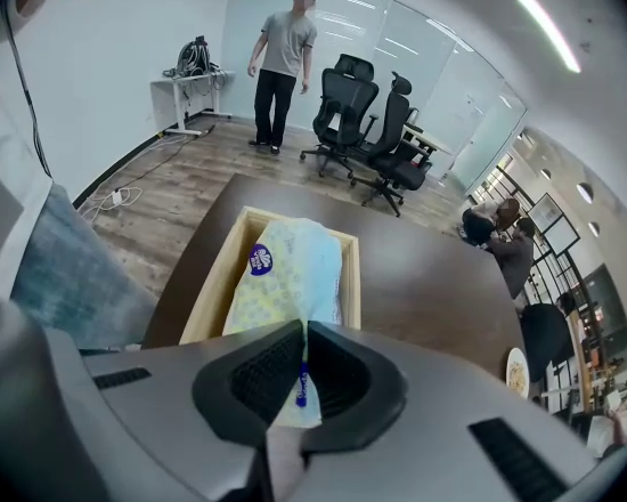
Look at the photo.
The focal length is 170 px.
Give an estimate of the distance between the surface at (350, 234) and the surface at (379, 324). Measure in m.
approximately 0.154 m

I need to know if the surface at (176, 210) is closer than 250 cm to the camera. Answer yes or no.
yes

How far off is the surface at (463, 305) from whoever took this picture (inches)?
approximately 11.0 in

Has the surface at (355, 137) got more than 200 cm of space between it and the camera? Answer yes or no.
no

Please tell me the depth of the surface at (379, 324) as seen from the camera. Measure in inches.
approximately 8.7 in

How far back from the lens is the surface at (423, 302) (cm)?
approximately 25.9 cm

